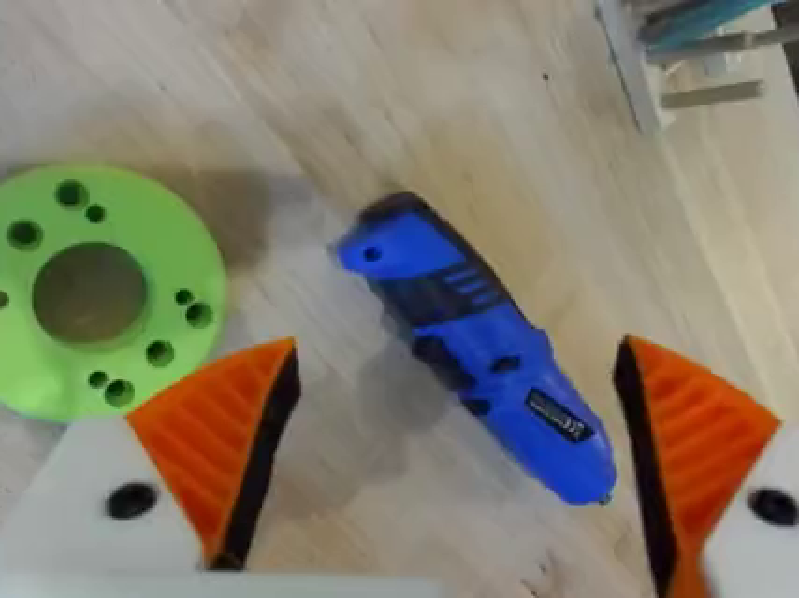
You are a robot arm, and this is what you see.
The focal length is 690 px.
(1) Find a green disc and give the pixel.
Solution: (81,290)
